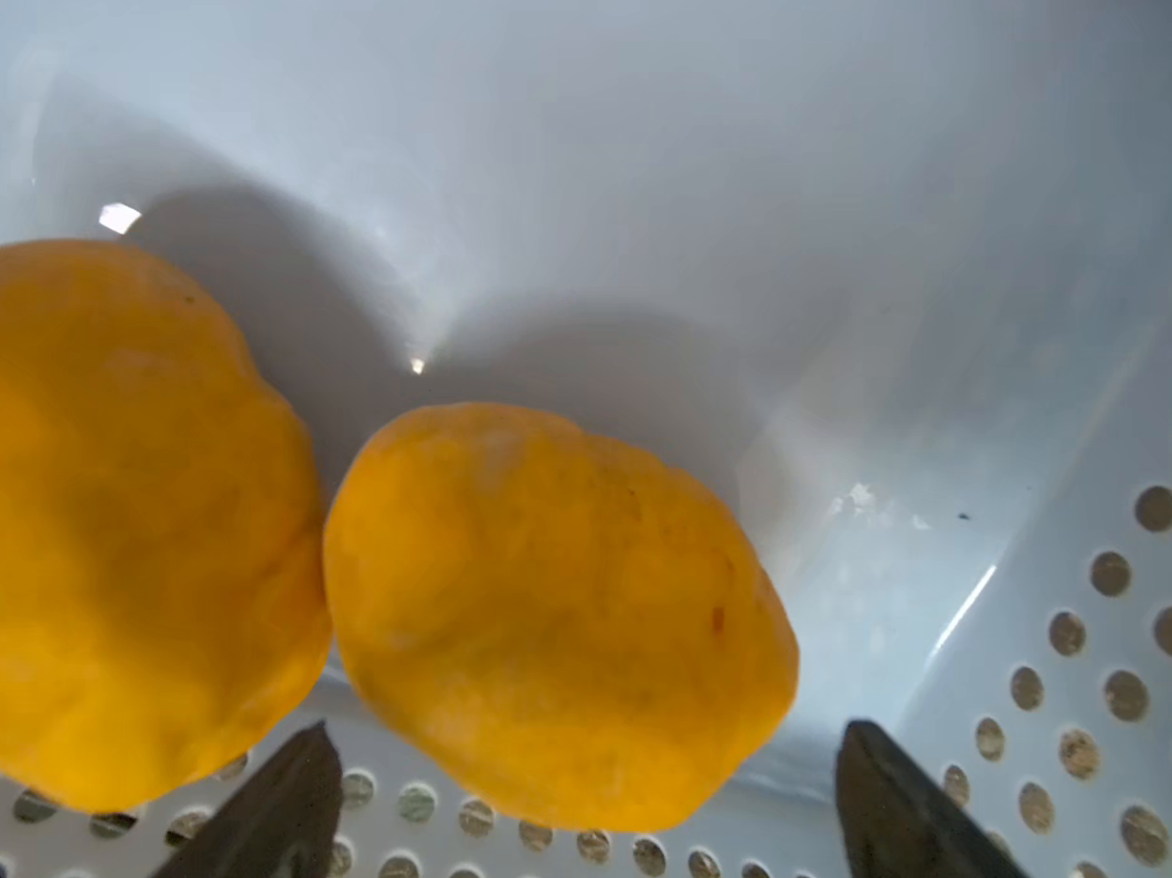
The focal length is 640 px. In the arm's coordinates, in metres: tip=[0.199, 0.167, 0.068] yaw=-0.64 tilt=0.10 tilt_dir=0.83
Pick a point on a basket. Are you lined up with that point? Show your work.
Basket: pixel (1060, 303)
Spot straight below the gripper: (588, 745)
Error right in the image ≈ 0.094 m
Error up in the image ≈ 0.053 m
Image right, in the arm's axes = (cos(yaw), sin(yaw)) = (cos(-0.64), sin(-0.64)) = (0.802, -0.597)
Image up, in the arm's axes = (-sin(yaw), cos(yaw)) = (0.597, 0.802)
Move = error right * image right + error up * image up = 0.094 * (0.802, -0.597) + 0.053 * (0.597, 0.802) = (0.107, -0.014) m
Target = tip + move = (0.199, 0.167) + (0.107, -0.014) = (0.306, 0.153) m
Length of the move = sqrt(0.107^2 + (-0.014)^2) = 0.108 m
Lined up (within 0.02 m)? 0.108 >= 0.02, so no
